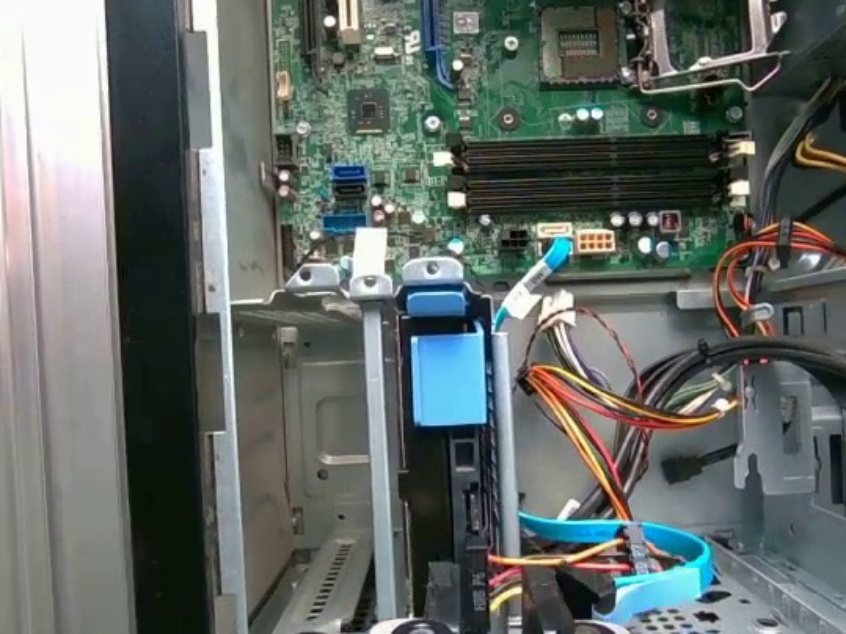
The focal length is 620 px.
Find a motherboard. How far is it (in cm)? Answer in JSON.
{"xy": [465, 107], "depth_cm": 31.8}
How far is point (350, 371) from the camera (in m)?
0.331
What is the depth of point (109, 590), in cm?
33.2
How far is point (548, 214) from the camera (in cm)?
31.8
